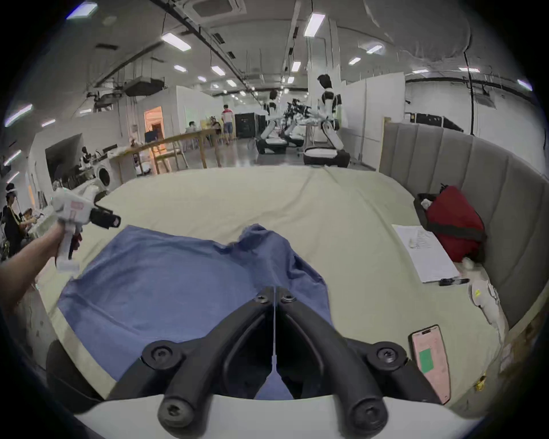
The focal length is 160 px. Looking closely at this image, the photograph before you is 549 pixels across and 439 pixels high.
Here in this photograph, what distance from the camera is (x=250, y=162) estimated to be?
3084 mm

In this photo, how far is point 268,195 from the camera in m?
0.589

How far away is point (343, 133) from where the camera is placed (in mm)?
3274

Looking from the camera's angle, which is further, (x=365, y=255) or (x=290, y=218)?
(x=290, y=218)

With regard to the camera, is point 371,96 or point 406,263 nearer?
point 406,263

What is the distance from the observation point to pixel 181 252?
33.1cm

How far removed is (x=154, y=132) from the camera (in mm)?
1904

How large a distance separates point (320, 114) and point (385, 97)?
127.4cm

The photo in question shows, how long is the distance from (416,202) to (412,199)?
10.8 centimetres

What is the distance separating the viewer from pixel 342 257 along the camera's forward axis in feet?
1.063

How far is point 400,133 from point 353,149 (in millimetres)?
2785

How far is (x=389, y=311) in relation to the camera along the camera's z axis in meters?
0.206

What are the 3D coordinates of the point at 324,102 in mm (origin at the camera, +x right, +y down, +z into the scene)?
(686, -1618, 1788)

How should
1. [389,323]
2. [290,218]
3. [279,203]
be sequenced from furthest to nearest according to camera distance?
[279,203] → [290,218] → [389,323]

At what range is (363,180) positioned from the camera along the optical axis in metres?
0.736

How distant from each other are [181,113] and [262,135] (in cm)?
482.9

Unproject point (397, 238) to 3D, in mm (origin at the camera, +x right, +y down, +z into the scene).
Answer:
(333, 50, 355)

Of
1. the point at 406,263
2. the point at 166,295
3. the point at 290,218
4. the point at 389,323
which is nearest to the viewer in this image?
the point at 389,323

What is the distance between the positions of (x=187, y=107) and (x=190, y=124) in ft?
4.080

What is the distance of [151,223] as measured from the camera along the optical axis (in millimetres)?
452

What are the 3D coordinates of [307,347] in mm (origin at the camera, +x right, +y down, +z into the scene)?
(18, 68, 67)

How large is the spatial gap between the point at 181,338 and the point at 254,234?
0.234m

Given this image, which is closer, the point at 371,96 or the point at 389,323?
the point at 389,323
